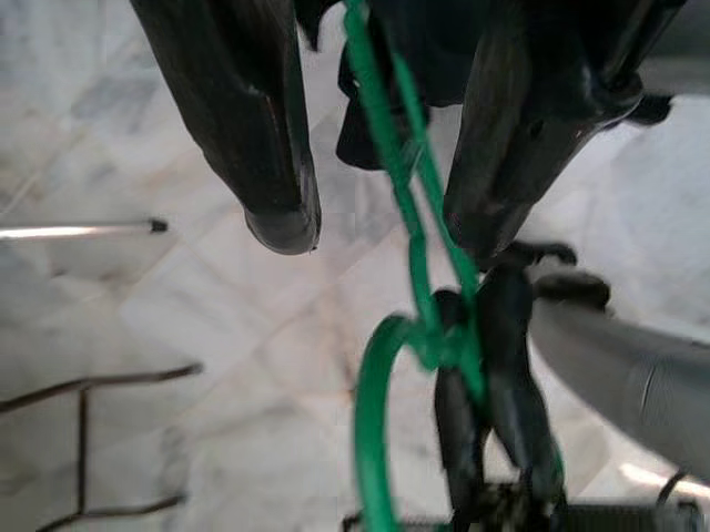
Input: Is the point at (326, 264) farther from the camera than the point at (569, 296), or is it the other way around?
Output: point at (326, 264)
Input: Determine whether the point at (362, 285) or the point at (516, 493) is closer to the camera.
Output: point at (516, 493)
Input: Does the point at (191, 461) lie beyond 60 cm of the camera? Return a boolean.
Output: True
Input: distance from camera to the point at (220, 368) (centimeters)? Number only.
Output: 97.9
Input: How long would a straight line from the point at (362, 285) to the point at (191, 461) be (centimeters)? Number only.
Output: 63.3
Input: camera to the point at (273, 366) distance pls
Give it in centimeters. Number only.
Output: 96.1
